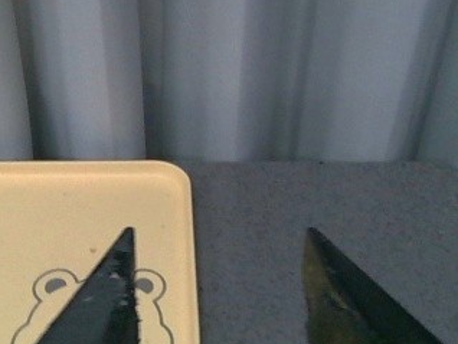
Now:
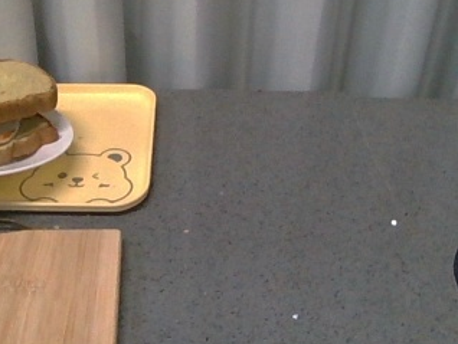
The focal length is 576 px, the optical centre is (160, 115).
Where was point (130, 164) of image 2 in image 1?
[166, 298]
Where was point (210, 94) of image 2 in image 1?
[258, 169]
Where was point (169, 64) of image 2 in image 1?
[202, 129]
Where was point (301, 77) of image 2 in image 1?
[375, 145]
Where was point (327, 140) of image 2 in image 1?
[427, 244]
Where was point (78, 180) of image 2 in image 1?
hidden
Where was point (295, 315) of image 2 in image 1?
out of view
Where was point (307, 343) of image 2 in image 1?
out of view
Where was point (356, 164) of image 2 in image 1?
out of view
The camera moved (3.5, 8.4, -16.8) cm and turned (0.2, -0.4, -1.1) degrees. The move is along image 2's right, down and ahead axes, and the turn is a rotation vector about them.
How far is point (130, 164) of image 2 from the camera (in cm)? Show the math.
In image 1: (166, 298)
Lens distortion: small
Without the rotation = (166, 298) rotated by (-0.2, 0.4, 1.1) degrees = (166, 300)
Shift in y = 300 − 164 = 136 px
Pixels from centre = 300 − 115 = 185 px
Depth = (focal length × move down − pixels from centre × move ahead) ÷ shift = (576 × 8.4 − 185 × (-16.8)) ÷ 136 = (4838.4 − (-3108)) ÷ 136 = 7946.4 ÷ 136 = 58.4 cm
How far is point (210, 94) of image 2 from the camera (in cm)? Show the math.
In image 1: (258, 169)
Lens distortion: small
Without the rotation = (258, 169) rotated by (-0.2, 0.4, 1.1) degrees = (261, 173)
Shift in y = 173 − 94 = 79 px
Pixels from centre = 173 − 115 = 58 px
Depth = (focal length × move down − pixels from centre × move ahead) ÷ shift = (576 × 8.4 − 58 × (-16.8)) ÷ 79 = (4838.4 − (-974.4)) ÷ 79 = 5812.8 ÷ 79 = 73.6 cm
